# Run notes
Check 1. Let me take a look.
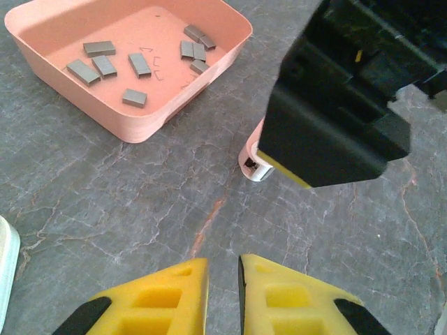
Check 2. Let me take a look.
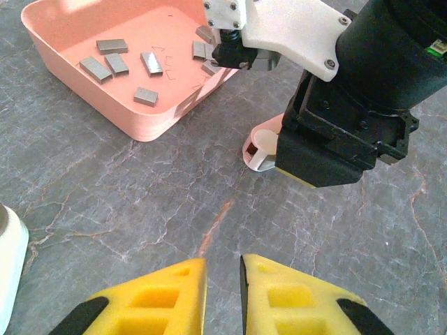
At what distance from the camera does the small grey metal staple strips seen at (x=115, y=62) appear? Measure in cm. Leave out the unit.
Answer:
24.3
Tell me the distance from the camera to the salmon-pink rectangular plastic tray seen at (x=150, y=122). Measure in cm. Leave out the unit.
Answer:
19.3
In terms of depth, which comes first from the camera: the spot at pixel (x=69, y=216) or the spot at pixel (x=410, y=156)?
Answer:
spot at pixel (x=69, y=216)
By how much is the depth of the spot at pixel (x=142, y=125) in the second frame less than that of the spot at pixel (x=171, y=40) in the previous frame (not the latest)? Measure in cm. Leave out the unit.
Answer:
9.8
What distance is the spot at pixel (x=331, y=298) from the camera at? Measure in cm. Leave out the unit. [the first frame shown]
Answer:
6.2
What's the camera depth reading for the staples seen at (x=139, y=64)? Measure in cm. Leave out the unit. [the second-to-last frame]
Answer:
25.5
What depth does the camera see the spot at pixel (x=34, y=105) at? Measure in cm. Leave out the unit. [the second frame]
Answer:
20.8
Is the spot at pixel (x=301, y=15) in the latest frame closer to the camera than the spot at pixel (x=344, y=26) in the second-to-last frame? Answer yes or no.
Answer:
no
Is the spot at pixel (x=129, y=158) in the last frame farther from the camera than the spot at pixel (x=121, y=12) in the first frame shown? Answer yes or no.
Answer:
no
